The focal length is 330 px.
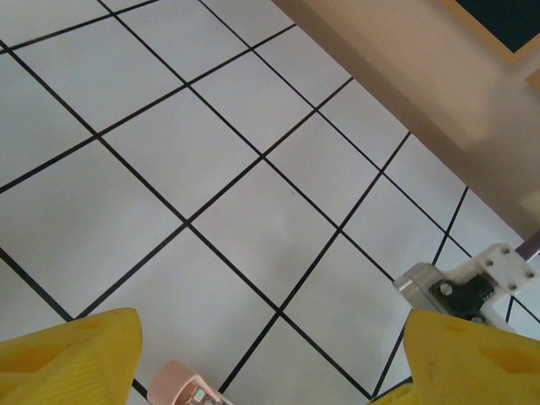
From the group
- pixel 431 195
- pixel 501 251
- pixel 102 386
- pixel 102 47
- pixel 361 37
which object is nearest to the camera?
pixel 102 386

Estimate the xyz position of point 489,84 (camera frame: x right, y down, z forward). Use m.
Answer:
(0.267, -0.144, 0.398)

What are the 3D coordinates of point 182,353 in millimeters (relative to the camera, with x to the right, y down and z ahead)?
(-58, 100, 223)

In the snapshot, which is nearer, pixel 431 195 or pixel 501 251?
pixel 501 251

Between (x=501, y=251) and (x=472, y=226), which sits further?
(x=472, y=226)

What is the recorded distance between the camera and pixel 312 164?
1.101 ft

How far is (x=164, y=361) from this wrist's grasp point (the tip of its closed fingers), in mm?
157

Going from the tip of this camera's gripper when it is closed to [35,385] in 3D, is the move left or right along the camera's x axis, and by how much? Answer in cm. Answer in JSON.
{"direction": "left", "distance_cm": 4.1}

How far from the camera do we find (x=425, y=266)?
0.580 feet

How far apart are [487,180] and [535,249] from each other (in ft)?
1.196

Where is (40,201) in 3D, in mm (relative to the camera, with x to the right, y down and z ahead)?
(-158, -2, 228)

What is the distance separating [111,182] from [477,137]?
44.6 centimetres

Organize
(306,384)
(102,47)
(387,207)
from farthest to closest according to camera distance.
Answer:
(387,207), (102,47), (306,384)

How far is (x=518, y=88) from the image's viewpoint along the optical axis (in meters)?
0.384

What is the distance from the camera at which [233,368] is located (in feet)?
0.758

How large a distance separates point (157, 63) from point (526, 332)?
1.530ft

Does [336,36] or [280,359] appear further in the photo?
[336,36]

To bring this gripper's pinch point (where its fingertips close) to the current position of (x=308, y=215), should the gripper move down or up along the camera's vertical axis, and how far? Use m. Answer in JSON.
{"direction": "up", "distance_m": 0.024}

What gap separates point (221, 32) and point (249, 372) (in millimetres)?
336

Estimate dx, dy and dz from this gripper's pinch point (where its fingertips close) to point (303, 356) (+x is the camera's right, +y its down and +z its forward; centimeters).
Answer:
(2.5, 8.1, 15.9)

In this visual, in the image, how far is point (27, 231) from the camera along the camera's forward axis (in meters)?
0.218

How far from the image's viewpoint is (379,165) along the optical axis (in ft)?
1.220

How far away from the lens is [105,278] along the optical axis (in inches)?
8.83

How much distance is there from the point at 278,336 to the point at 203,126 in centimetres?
19.1

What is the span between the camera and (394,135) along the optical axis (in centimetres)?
40.5

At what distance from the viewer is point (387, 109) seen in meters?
0.426

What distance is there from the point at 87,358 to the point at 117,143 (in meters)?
0.231
